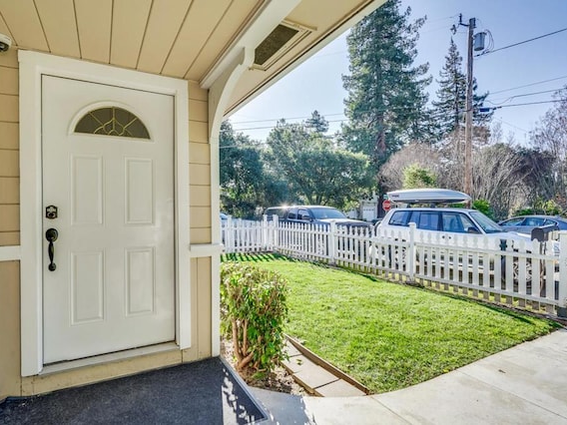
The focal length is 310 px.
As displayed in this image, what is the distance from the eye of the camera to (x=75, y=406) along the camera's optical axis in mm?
1816

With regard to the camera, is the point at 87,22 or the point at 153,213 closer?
the point at 87,22

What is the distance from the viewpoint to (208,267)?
2.49 metres

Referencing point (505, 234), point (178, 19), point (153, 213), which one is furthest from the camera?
point (505, 234)

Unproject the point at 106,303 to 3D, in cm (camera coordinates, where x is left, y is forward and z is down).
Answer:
(126, 217, 65)

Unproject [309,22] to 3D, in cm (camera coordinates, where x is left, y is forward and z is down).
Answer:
(-15, 175, -106)

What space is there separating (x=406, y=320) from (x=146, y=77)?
3533mm

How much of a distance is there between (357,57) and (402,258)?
17860 millimetres

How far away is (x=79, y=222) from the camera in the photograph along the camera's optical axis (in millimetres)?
2081

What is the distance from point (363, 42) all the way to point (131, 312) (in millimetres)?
21536

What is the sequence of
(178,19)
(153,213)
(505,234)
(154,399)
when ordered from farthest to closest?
(505,234), (153,213), (154,399), (178,19)

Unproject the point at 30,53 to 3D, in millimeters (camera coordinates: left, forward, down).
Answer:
(1578, 1889, -993)

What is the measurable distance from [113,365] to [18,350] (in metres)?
0.56

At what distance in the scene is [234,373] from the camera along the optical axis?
2.23m

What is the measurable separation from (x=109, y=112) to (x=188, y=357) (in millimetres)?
1920

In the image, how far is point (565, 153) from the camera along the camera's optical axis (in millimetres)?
13695

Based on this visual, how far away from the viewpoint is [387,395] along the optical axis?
2.21 metres

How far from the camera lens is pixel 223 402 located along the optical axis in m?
1.90

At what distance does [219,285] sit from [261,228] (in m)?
6.03

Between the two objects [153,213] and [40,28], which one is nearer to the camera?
[40,28]

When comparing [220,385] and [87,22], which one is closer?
[87,22]

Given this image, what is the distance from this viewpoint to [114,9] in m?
1.48

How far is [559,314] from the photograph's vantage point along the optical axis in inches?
154
